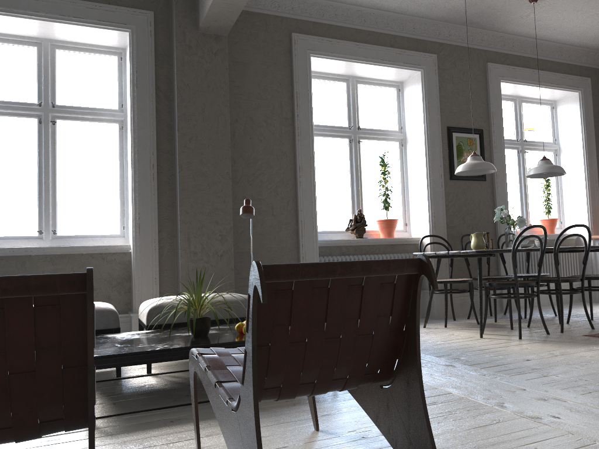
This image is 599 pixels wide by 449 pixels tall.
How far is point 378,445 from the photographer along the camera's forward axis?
76.8 inches

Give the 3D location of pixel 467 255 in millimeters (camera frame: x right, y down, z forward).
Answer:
(1278, 274, 4543)

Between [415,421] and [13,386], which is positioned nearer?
[13,386]

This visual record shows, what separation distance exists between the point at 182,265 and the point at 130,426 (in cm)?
220

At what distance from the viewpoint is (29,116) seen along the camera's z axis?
4546 mm

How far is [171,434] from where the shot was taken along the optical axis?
7.13 ft

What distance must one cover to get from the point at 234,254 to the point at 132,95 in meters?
1.66

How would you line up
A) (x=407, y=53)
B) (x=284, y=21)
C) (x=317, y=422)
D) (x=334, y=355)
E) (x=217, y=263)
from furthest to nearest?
(x=407, y=53)
(x=284, y=21)
(x=217, y=263)
(x=317, y=422)
(x=334, y=355)

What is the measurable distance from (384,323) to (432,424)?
2.99 ft

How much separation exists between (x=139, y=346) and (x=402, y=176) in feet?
13.4

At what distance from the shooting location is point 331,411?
2.41m

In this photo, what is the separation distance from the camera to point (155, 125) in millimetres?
4564

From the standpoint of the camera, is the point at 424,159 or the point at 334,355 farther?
the point at 424,159

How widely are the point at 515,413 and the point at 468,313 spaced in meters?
3.35

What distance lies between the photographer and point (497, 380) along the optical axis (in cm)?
286

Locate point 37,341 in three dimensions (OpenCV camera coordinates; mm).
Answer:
(-620, 256, 1131)

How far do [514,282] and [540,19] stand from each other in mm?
3260

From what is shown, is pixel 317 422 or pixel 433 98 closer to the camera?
pixel 317 422

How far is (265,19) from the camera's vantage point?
511 centimetres

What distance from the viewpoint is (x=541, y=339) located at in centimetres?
409

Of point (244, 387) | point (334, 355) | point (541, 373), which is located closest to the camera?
point (244, 387)

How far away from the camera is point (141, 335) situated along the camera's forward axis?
3099mm

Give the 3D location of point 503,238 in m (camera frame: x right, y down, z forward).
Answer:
(2.15, 0.17, 6.11)
